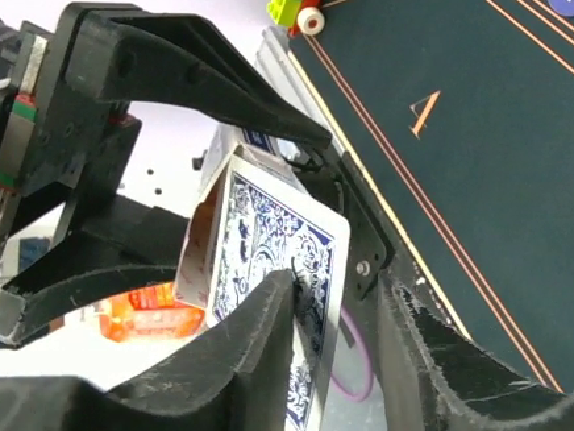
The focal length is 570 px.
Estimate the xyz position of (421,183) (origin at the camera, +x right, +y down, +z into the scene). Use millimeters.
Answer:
(112, -26, 465)

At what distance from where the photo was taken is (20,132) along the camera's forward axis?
0.571 feet

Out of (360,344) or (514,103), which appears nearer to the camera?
(514,103)

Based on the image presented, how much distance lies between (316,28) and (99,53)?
485mm

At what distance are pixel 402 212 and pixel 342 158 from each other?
0.369 feet

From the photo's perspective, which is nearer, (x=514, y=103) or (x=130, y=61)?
(x=130, y=61)

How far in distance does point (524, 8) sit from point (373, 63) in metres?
0.18

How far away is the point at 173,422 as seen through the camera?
1.65 inches

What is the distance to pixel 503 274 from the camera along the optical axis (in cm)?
38.4

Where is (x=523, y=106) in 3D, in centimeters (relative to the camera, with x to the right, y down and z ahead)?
(15.9, -7.4, 37.1)

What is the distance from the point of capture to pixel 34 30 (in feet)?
0.57

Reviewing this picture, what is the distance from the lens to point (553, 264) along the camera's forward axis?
347 millimetres

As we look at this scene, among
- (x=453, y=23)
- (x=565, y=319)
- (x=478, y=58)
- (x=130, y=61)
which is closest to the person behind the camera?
(x=130, y=61)

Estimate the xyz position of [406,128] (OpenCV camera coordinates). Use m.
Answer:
(0.103, -0.075, 0.486)

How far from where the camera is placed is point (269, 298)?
0.12 metres

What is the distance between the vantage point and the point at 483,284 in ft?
1.32

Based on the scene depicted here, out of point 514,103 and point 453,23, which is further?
point 453,23

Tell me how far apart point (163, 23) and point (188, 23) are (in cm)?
1.9

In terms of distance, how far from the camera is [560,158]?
34.4 cm

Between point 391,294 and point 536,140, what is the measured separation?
28.4 centimetres

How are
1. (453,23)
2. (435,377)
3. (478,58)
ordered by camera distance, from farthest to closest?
(453,23)
(478,58)
(435,377)

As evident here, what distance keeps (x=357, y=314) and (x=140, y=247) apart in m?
0.34

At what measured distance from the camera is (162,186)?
1.542 feet
